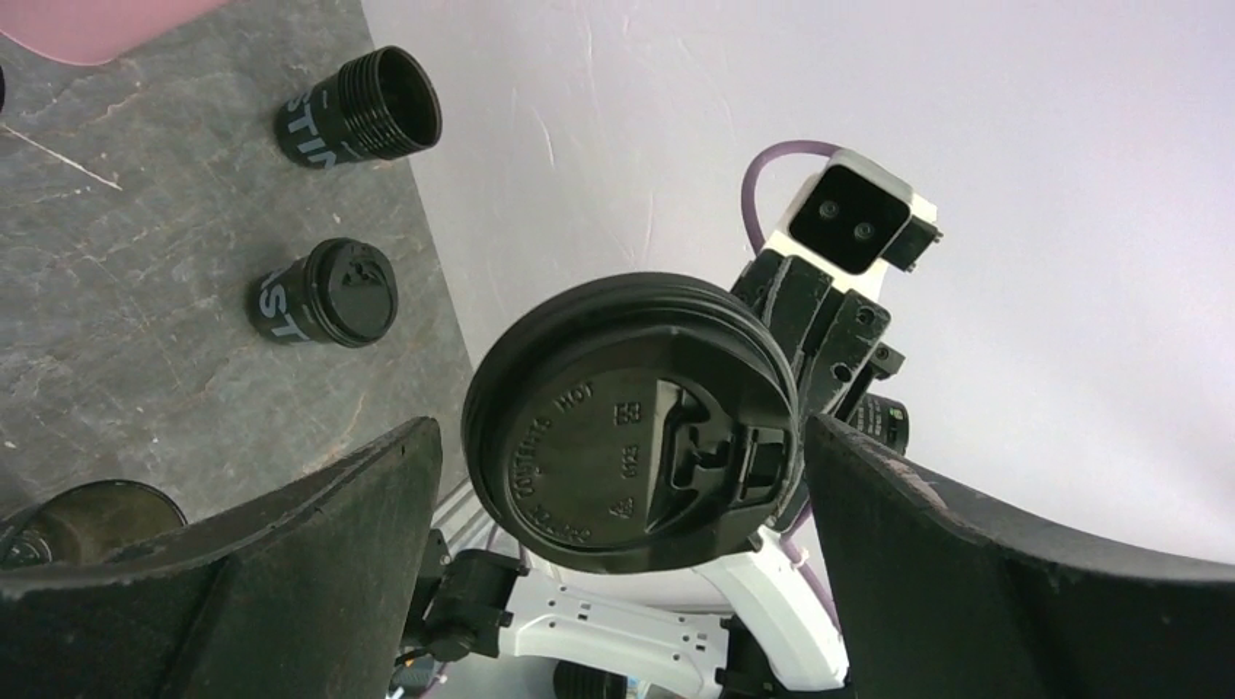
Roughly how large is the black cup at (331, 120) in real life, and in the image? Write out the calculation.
Physical span ≈ 15.0 cm
Opposite edges: (276, 138), (433, 89)
Span in pixels = √((433 − 276)² + (138 − 89)²) = 164 px
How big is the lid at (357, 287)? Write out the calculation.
Physical span ≈ 8.2 cm
Opposite edges: (357, 242), (357, 342)
Span in pixels = 342 − 242 = 100 px
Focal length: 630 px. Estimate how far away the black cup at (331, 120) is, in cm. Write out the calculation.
Distance from the camera = focal length × physical span ÷ span in pixels = 630 × 15.0 ÷ 164 = 57.6 cm
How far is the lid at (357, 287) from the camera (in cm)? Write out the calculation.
Distance from the camera = focal length × physical span ÷ span in pixels = 630 × 8.2 ÷ 100 = 51.7 cm
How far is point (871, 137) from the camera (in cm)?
63.8
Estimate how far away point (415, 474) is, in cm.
13.1
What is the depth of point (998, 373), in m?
0.672
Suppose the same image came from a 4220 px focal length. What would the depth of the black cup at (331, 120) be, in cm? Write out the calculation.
Distance from the camera = focal length × physical span ÷ span in pixels = 4220 × 15.0 ÷ 164 = 386.0 cm
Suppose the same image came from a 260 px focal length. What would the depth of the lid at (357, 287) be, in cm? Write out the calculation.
Distance from the camera = focal length × physical span ÷ span in pixels = 260 × 8.2 ÷ 100 = 21.3 cm
